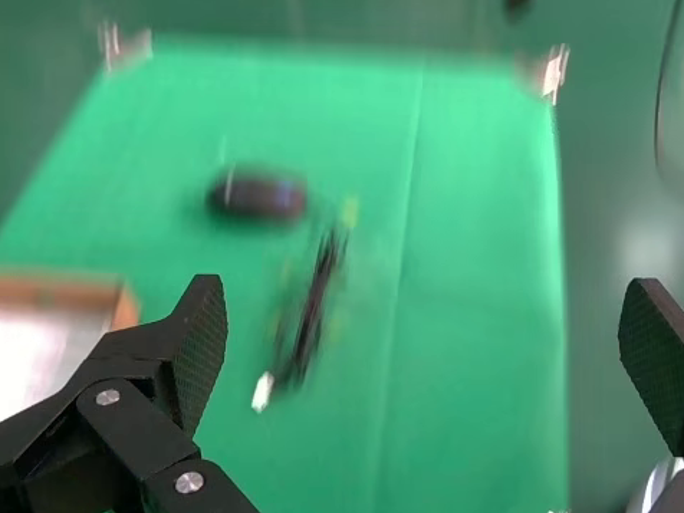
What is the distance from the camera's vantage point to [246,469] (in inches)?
17.86

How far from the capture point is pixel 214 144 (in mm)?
605

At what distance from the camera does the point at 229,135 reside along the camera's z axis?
23.93 inches

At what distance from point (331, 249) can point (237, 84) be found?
0.225 metres

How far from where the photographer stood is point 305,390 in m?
0.479

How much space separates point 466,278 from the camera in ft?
1.671

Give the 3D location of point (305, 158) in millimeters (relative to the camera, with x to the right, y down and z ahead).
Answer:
(-33, -90, 584)

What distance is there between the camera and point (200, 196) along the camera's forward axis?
580 mm

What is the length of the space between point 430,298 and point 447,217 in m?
0.079

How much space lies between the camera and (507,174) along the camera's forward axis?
55.4 cm

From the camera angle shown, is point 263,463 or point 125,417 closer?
point 125,417

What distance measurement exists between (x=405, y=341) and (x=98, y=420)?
39.8 cm

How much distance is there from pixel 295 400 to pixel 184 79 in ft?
1.176

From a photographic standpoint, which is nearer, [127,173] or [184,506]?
[184,506]

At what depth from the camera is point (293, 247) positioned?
1.774 ft

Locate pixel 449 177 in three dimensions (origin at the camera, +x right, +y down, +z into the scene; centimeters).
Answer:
(9.7, -7.1, 55.8)
